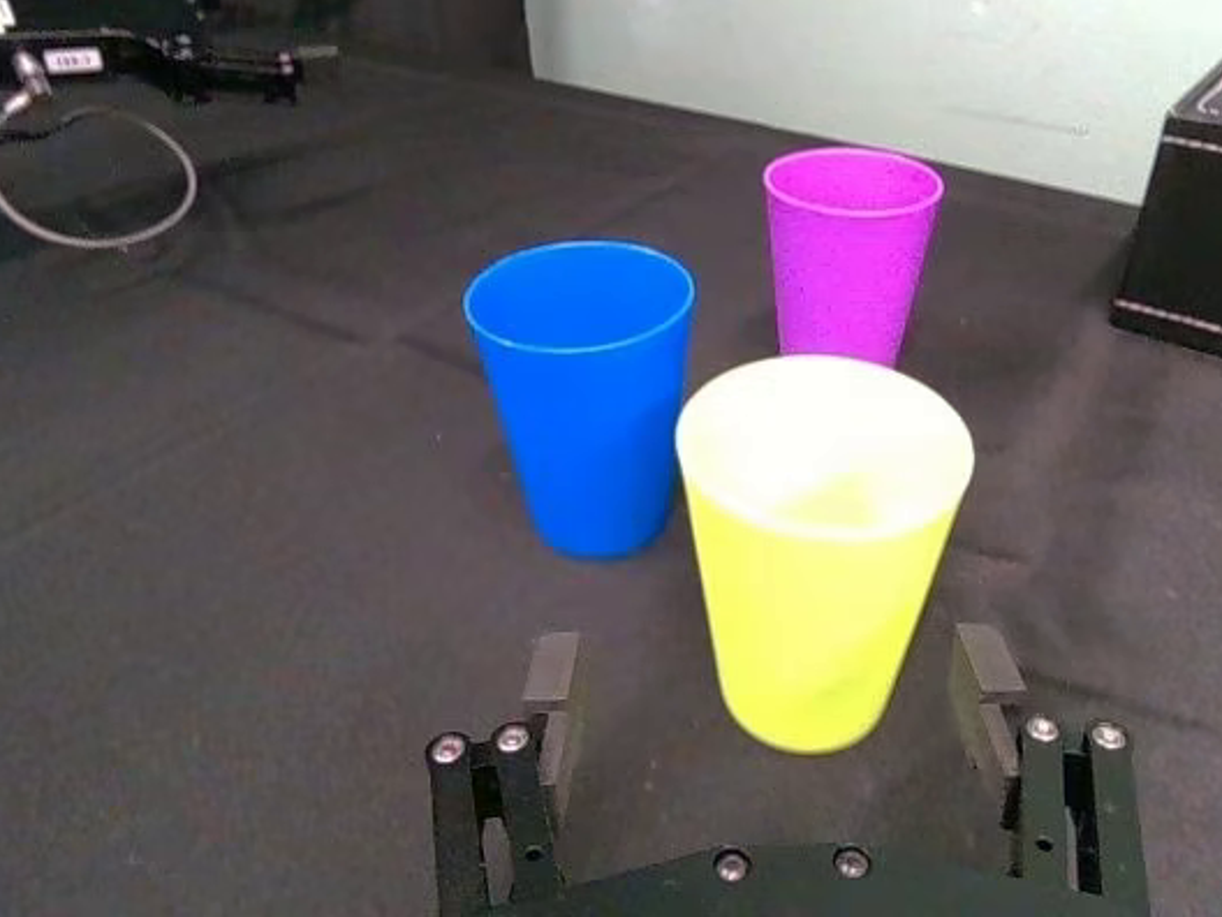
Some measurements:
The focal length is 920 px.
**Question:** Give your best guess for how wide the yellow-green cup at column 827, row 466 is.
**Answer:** 2.1 inches

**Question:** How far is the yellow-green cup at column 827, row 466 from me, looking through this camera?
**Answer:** 9.0 inches

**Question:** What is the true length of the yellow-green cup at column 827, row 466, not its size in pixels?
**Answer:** 3.6 inches

